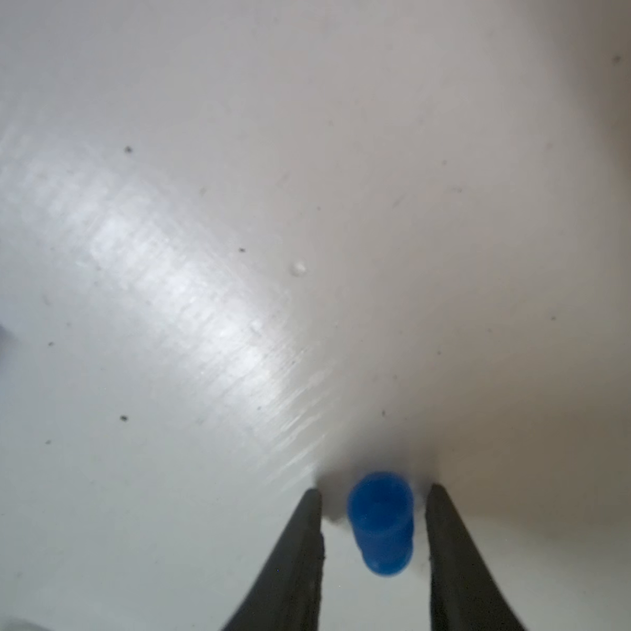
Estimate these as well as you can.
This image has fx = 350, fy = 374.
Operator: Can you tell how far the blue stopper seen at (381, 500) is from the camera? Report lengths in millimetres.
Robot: 89 millimetres
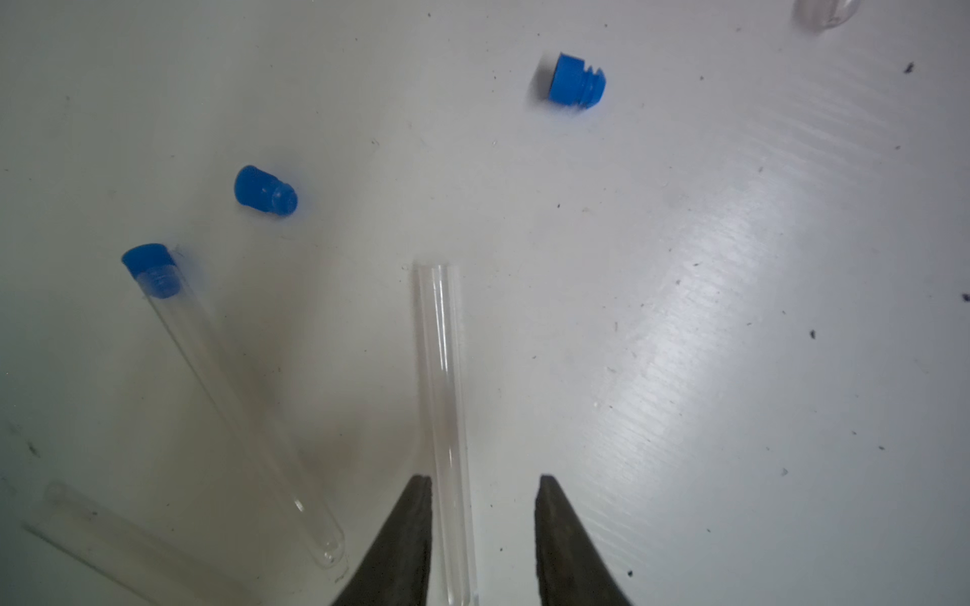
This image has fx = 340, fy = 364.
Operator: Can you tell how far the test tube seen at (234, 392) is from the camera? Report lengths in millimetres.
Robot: 162 millimetres
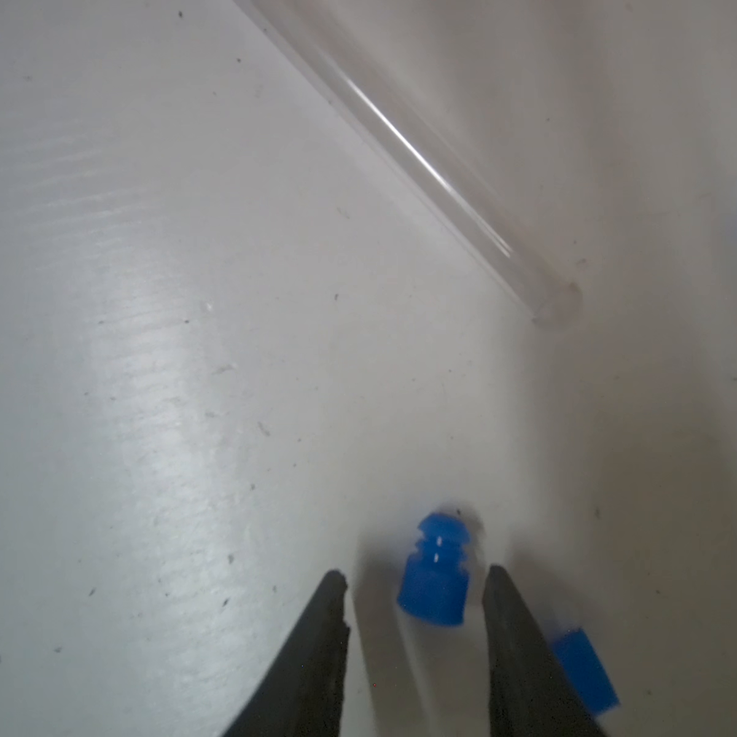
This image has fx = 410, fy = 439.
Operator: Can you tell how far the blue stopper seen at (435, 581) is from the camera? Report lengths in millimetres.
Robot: 97 millimetres
